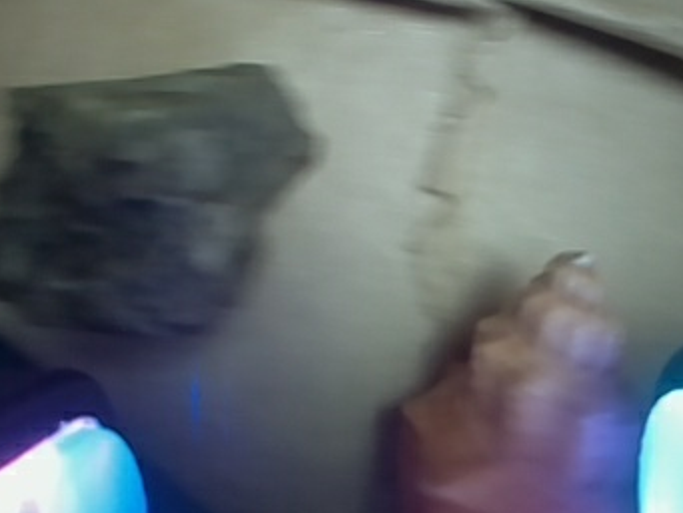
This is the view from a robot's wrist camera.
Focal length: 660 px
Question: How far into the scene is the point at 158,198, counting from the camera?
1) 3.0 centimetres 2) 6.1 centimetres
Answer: 2

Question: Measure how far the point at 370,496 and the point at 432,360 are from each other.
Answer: 2.0 centimetres.

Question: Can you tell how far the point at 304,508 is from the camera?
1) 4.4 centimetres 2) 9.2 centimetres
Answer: 2

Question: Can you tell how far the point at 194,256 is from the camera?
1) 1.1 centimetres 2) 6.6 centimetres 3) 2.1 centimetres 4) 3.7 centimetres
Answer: 2

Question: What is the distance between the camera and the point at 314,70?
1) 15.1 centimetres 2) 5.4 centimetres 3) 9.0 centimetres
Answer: 3

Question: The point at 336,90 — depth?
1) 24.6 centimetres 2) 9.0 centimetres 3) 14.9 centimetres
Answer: 2

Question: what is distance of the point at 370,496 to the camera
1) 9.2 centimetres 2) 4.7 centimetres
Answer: 1

